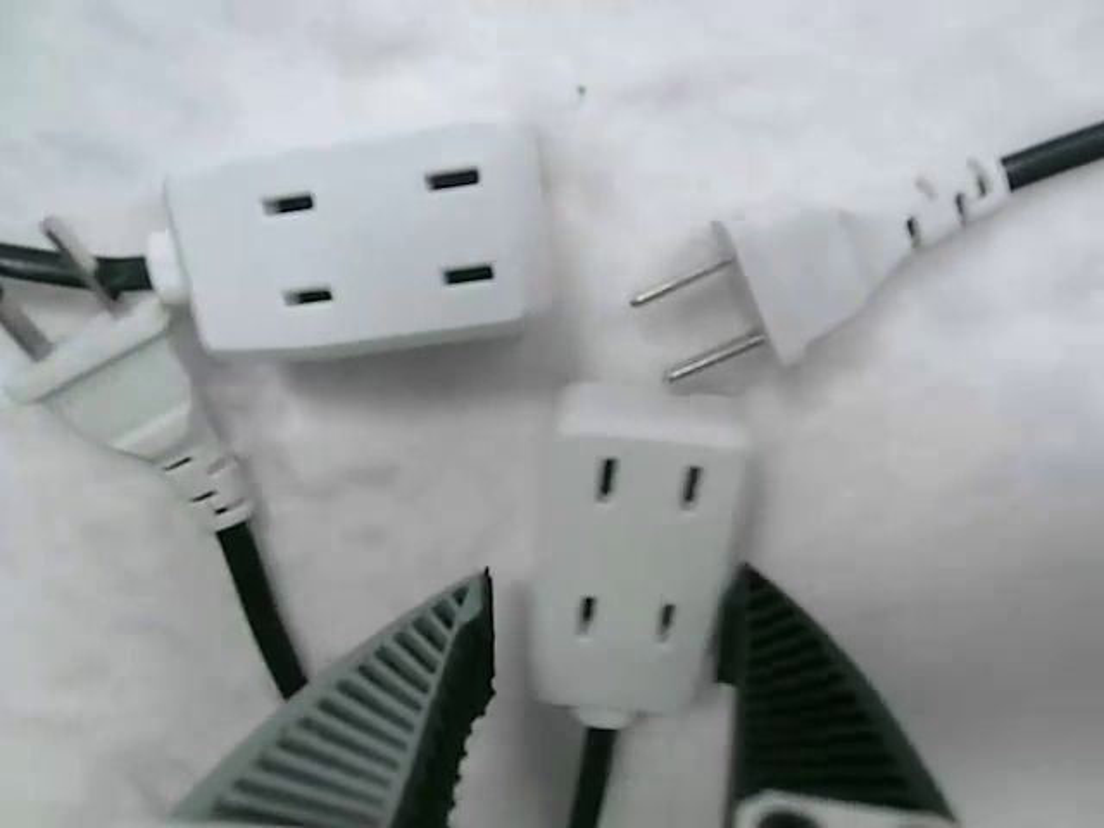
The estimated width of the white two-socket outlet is 0.03 m.
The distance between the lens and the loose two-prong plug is 0.11 m.
